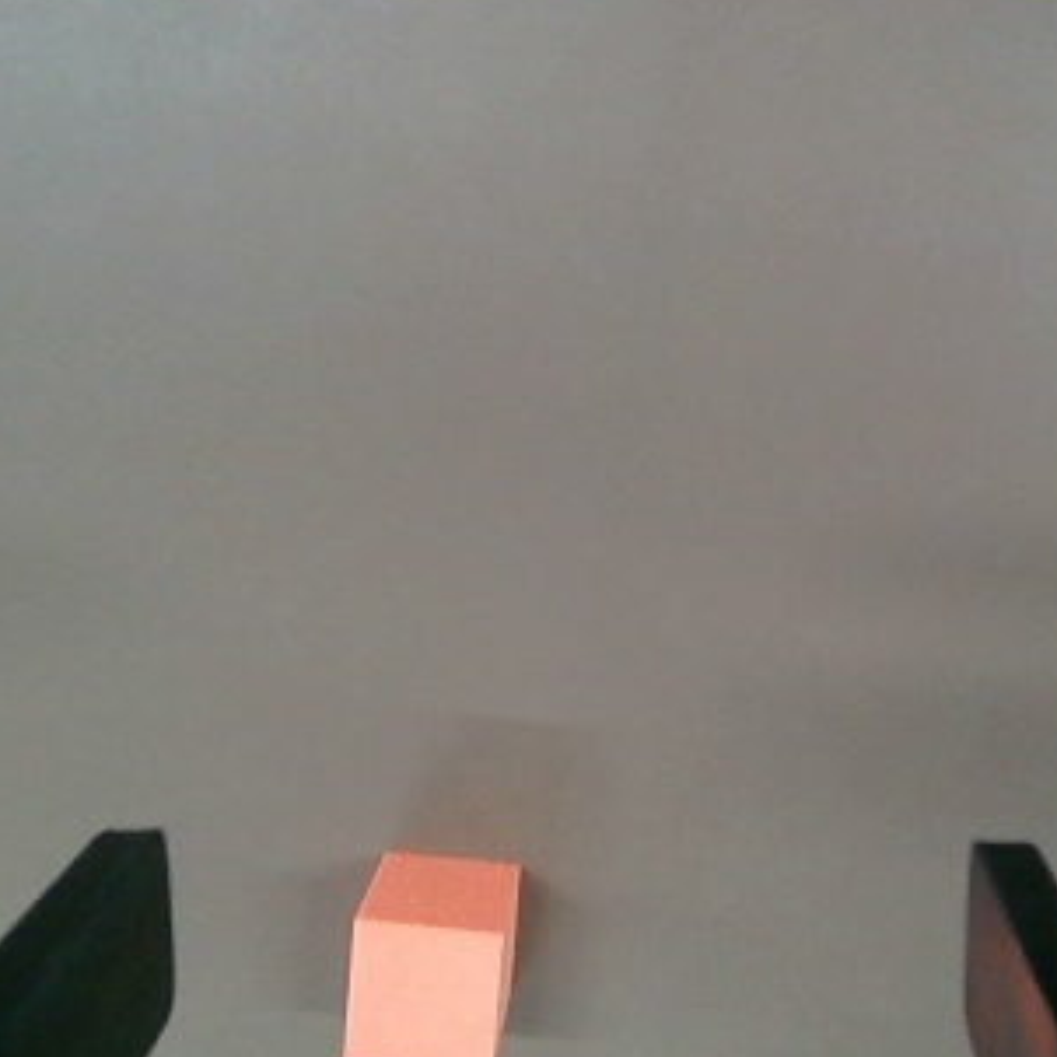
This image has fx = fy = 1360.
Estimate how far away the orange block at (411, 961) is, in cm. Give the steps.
Real size ≈ 6.3 cm
Opposite edges: (351, 955), (507, 971)
Size in pixels = sqrt((507 - 351)^2 + (971 - 955)^2) = 157 px
Distance from the camera = focal length * real size / size in pixels = 1360 * 6.3 / 157 = 54.6 cm
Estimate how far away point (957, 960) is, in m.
0.601
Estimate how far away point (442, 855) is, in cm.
59.4
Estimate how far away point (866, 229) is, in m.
0.556
